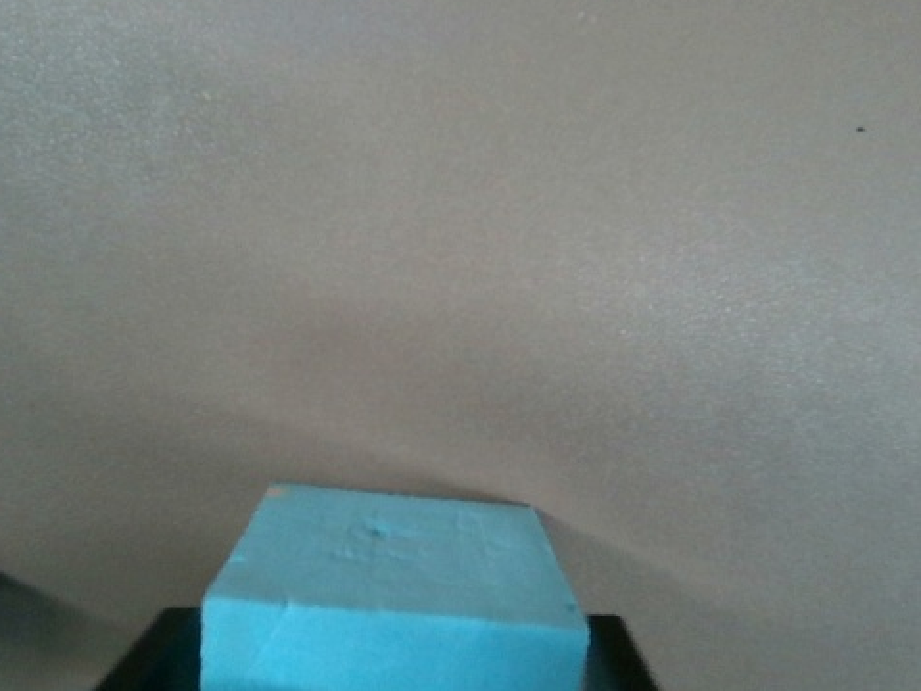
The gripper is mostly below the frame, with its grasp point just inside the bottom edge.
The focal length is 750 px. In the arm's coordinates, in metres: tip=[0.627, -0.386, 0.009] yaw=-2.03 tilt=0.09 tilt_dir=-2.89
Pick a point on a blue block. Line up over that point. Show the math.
Blue block: pixel (398, 640)
Where the gripper would land: (392, 659)
Gap right in the image ≈ 0.002 m
Gap up in the image ≈ 0.028 m
Image right, in the arm's axes = (cos(yaw), sin(yaw)) = (cos(-2.03), sin(-2.03)) = (-0.443, -0.896)
Image up, in the arm's axes = (-sin(yaw), cos(yaw)) = (0.896, -0.443)
Move = gap right × image right + gap up × image up = 0.002 × (-0.443, -0.896) + 0.028 × (0.896, -0.443) = (0.024, -0.014) m
Target = tip + move = (0.627, -0.386) + (0.024, -0.014) = (0.651, -0.400) m
Distance to move = √(0.024² + (-0.014)²) = 0.028 m
Lined up already (within 0.02 m)? 0.028 ≥ 0.02, so no
